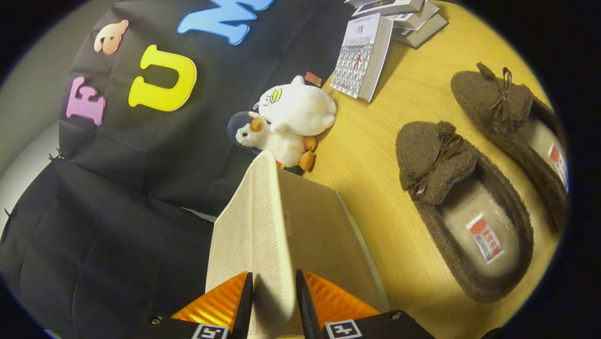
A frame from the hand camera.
**Work out how far the box seen at x=331, y=241 is from the spot at x=167, y=67. (Unit: cm) A rough figure will do.**
80

**Work out how far the spot at x=183, y=148 is from the spot at x=220, y=43. (Unit: cm) A rough figure will do.**
50

**Work out how far the spot at x=414, y=270 is from the spot at x=149, y=95. (Unit: cm) A rough figure will do.**
94

**Work out how far the spot at x=363, y=166 is from the spot at x=368, y=210. (Unit: cm) A rough figure will do.**
9

**Estimate depth: the spot at x=363, y=166. (Unit: cm) A rough figure will do.**
36

**Need depth of the box seen at x=331, y=241 from the camera. (Unit: cm) A rough figure will do.**
23

